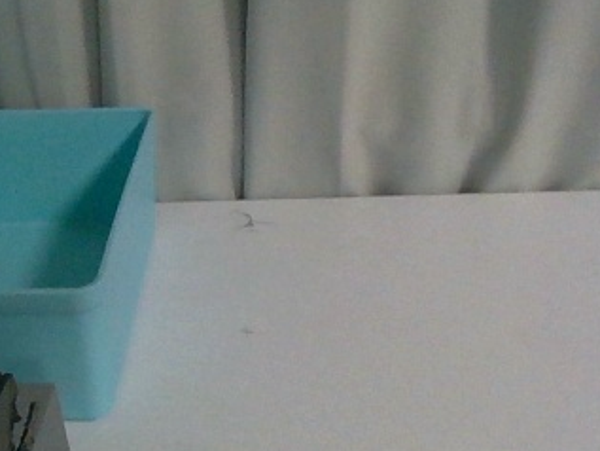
### Need depth of pixel (415, 67) from the camera.
Somewhere near 60.8 cm.

### Pixel (449, 326): less than 27 cm from camera? (yes/no)
no

### Camera-to-pixel (235, 2) range?
Close to 56.7 cm.

### the depth at pixel (141, 48)?
That's 56.6 cm.

### At what distance from the camera does pixel (93, 177) appear?
I'd estimate 59.5 cm.

